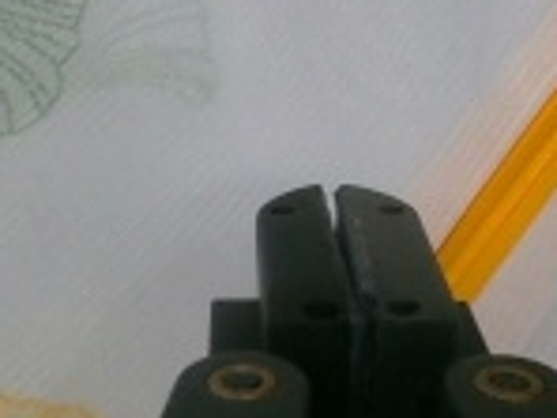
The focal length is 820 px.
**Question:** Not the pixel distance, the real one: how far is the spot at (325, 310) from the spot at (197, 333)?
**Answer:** Around 3.5 centimetres

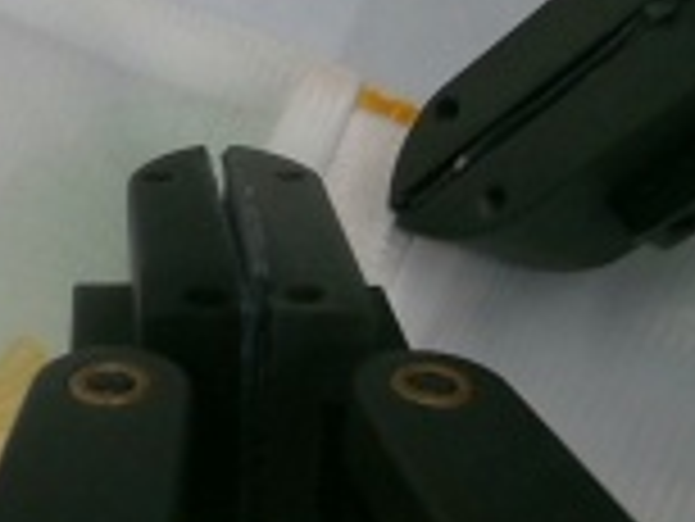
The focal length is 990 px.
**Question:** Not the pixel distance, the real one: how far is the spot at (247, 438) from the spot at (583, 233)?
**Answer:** Around 4.7 centimetres

